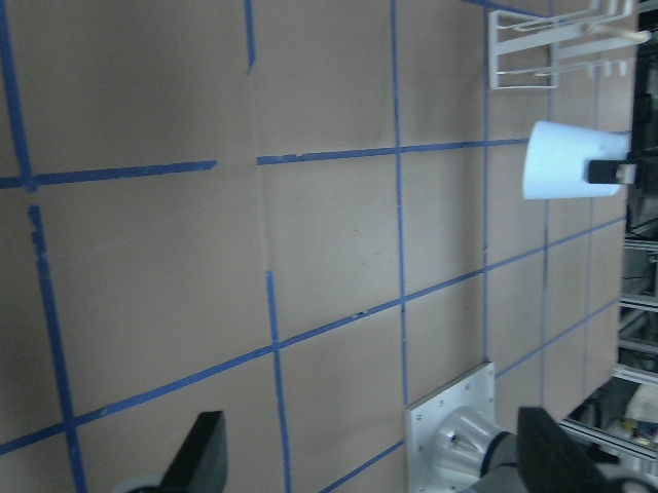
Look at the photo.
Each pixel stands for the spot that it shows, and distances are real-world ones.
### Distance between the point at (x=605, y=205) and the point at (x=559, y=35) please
25.6 in

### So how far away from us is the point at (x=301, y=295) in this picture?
25.2 in

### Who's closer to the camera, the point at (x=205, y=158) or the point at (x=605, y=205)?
the point at (x=205, y=158)

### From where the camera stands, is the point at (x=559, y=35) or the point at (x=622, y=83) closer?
the point at (x=559, y=35)

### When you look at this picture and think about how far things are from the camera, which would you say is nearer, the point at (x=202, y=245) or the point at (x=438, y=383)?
the point at (x=202, y=245)

